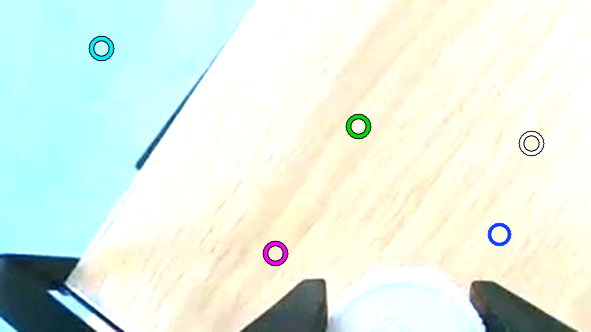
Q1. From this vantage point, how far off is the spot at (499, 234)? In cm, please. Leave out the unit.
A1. 15.1

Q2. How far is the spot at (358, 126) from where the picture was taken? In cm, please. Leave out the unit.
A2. 16.4

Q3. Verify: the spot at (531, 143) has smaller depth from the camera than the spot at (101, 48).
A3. Yes

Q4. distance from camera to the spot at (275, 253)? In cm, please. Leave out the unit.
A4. 16.3

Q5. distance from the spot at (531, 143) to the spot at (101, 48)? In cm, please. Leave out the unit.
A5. 136.0

